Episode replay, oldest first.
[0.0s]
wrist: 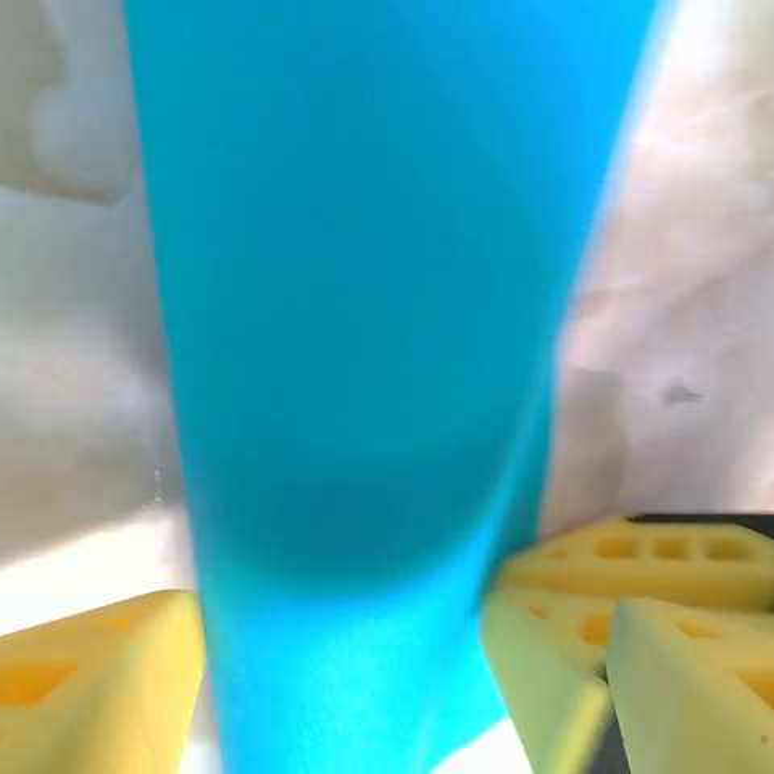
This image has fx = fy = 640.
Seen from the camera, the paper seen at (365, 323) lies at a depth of 11 centimetres.
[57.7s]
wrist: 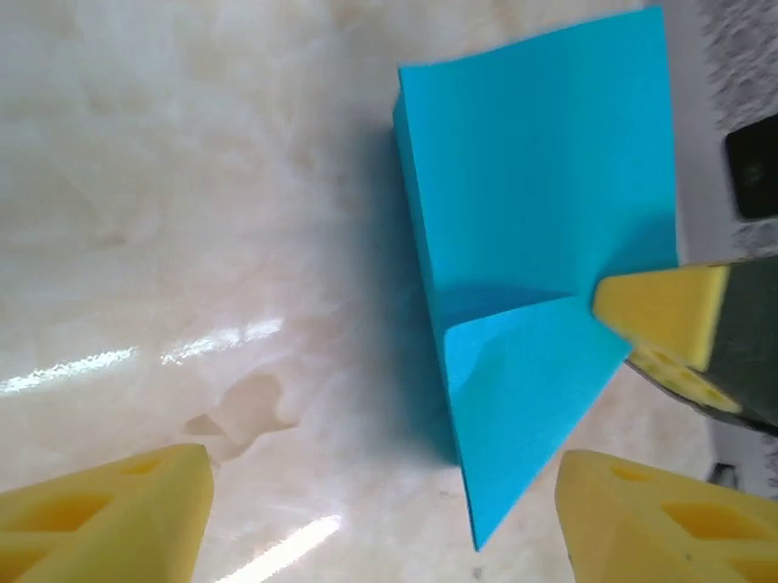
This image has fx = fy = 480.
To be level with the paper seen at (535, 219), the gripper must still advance 9 centimetres.
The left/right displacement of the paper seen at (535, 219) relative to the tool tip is 5 centimetres right.
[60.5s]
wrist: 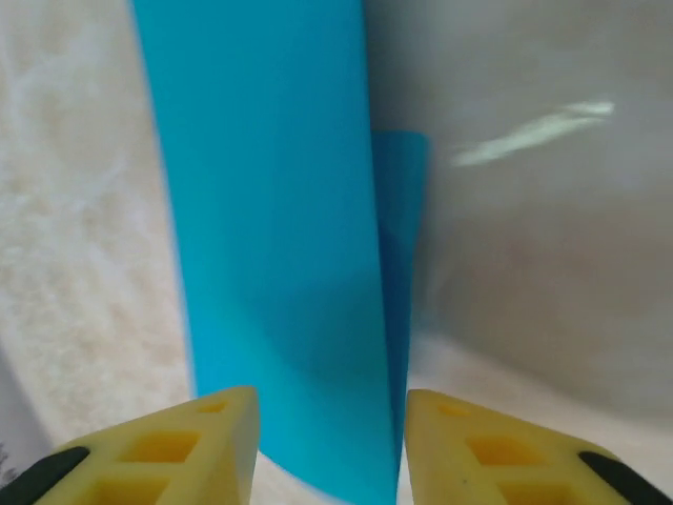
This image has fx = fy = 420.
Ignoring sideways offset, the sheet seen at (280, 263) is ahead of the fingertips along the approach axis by 3 centimetres.
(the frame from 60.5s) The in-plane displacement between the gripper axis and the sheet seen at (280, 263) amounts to 1 centimetre left and 2 centimetres up.
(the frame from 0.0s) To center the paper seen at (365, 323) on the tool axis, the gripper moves 1 centimetre left and 3 centimetres up.
